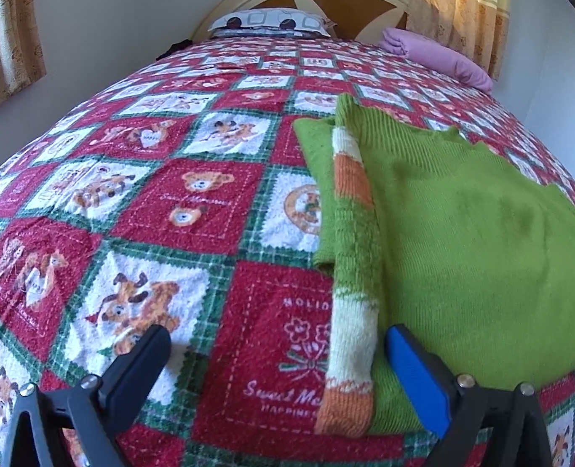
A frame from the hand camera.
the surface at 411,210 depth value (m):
0.149
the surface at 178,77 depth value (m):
0.403
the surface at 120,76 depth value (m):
1.157
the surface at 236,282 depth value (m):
0.127
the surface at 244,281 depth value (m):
0.127
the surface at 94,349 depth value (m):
0.091
